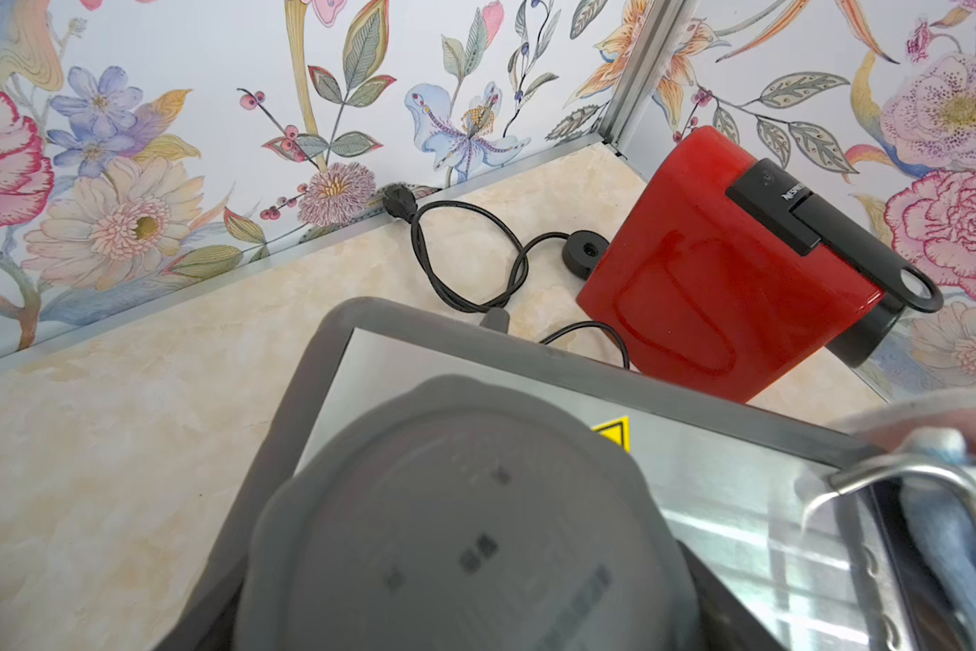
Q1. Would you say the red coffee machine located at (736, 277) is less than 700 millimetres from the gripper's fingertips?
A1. Yes

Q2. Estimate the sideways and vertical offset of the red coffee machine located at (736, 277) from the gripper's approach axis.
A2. 214 millimetres right, 66 millimetres down

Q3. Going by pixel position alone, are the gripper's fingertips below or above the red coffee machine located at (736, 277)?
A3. Below

